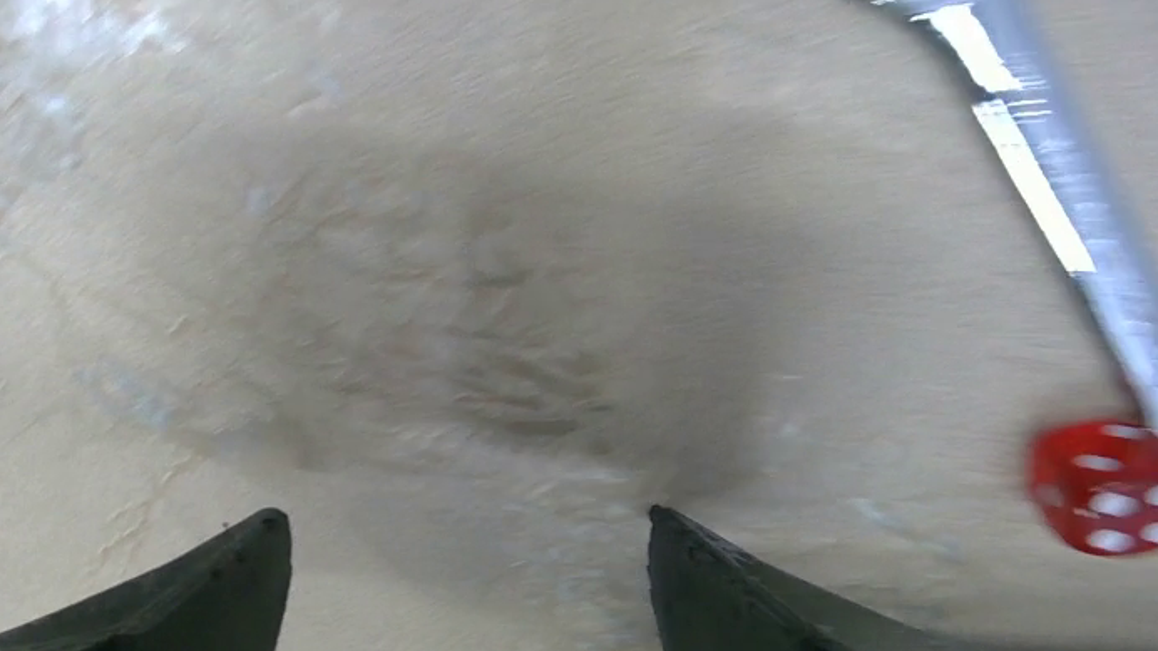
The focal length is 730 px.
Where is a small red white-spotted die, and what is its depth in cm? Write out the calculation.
Pixel: (1100, 462)
Endpoints: (1100, 420), (1100, 554)
Apparent size = 554 - 420 = 134 px
Actual size ≈ 2.4 cm
Distance from the camera = focal length · actual size / apparent size = 730 · 2.4 / 134 = 13.1 cm
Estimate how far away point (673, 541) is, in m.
0.128
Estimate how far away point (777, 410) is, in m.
0.138
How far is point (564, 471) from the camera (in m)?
0.152
